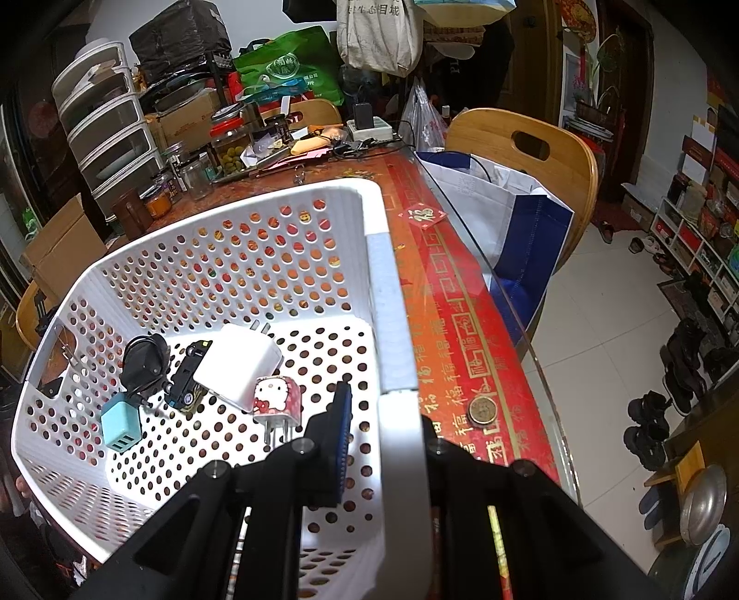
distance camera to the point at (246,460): 6.7 inches
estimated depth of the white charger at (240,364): 7.5 inches
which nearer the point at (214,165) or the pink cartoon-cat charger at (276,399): the pink cartoon-cat charger at (276,399)
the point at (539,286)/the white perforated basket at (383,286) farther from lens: the point at (539,286)
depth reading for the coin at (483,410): 7.2 inches
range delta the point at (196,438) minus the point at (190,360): -1.2 inches
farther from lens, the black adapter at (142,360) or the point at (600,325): the point at (600,325)
